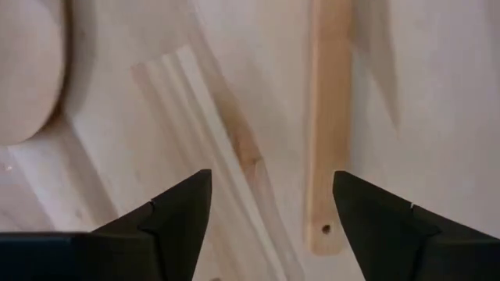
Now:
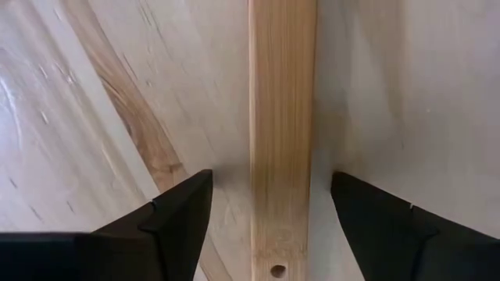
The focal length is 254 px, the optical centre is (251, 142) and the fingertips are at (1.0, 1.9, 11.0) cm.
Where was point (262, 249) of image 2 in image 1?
[316, 213]
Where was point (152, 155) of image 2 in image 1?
[242, 152]
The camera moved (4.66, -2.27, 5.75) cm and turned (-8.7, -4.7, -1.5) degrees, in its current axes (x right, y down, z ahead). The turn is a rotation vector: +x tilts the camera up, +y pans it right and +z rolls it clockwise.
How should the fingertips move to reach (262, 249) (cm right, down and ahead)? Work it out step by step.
Same point in image 1: (316, 213)
Lens distortion: small
With the camera's turn undone = (316, 213) rotated by (8.7, 4.7, 1.5) degrees = (335, 176)
Parallax in x = 335 - 262 = 73 px
Pixels from centre = 335 - 251 = 84 px
Depth = (focal length * move right - pixels from centre * move ahead) / parallax = (254 * 4.66 - 84 * 5.75) / 73 = (1183.64 - 483) / 73 = 700.64 / 73 = 9.6 cm
Right of the camera = (x - centre x) * depth / focal length = (262 - 251) * 9.6 / 254 = 0.4 cm
Down from the camera = (y - centre y) * depth / focal length = (249 - 142) * 9.6 / 254 = 4.0 cm
Offset = (right, down, depth) - fingertips = (0.4, 4.0, 9.6) - (1.0, 1.9, 11.0) = (-0.6, 2.1, -1.4) cm
Would the fingertips close on that exact spot? maybe
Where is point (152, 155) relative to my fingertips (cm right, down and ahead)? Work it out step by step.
Same point in image 1: (242, 152)
Lens distortion: small
With the camera's turn undone = (242, 152) rotated by (8.7, 4.7, 1.5) degrees = (263, 113)
Parallax in x = 263 - 152 = 111 px
Pixels from centre = 263 - 251 = 12 px
Depth = (focal length * move right - pixels from centre * move ahead) / parallax = (254 * 4.66 - 12 * 5.75) / 111 = (1183.64 - 69) / 111 = 1114.64 / 111 = 10.0 cm
Right of the camera = (x - centre x) * depth / focal length = (152 - 251) * 10.0 / 254 = -3.9 cm
Down from the camera = (y - centre y) * depth / focal length = (155 - 142) * 10.0 / 254 = 0.5 cm
Offset = (right, down, depth) - fingertips = (-3.9, 0.5, 10.0) - (1.0, 1.9, 11.0) = (-4.9, -1.4, -1.0) cm
Would the fingertips close on that exact spot? maybe
